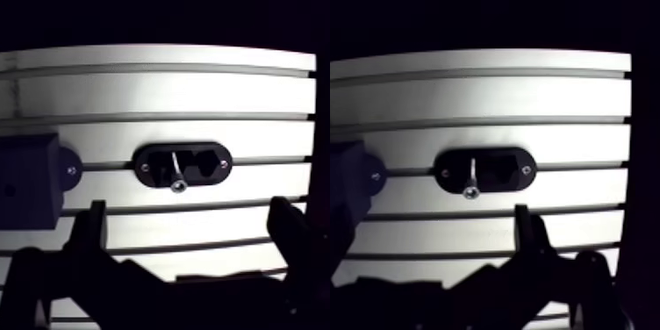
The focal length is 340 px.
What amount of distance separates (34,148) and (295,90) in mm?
282

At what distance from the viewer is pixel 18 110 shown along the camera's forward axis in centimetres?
31.4

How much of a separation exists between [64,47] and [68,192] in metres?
0.151

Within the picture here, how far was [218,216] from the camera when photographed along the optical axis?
1.238 ft

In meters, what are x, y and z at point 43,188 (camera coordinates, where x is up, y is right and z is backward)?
(-0.019, -0.101, -0.268)

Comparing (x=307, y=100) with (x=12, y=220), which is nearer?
(x=12, y=220)

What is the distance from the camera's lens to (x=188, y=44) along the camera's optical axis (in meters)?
0.328

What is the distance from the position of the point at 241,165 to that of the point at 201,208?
66 mm

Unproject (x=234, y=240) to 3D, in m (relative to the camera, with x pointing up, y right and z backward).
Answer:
(-0.091, 0.085, -0.395)

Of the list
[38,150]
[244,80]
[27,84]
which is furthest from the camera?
[244,80]

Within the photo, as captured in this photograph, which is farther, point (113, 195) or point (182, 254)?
point (182, 254)

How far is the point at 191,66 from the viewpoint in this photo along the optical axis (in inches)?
13.37

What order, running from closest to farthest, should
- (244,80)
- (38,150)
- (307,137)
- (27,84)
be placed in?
(38,150) → (27,84) → (244,80) → (307,137)

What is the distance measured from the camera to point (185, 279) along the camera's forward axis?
392mm

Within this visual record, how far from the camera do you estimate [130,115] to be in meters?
0.342

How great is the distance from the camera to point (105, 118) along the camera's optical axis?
0.338 m

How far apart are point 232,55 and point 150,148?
0.434 ft

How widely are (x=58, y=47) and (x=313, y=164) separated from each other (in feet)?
1.072

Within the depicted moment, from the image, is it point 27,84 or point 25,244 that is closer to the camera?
point 27,84

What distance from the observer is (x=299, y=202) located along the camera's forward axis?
15.50 inches

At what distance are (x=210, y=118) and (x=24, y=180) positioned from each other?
0.651 feet

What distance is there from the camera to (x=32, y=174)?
26.4cm

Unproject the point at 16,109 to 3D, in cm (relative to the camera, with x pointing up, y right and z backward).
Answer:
(5.7, -14.9, -31.3)
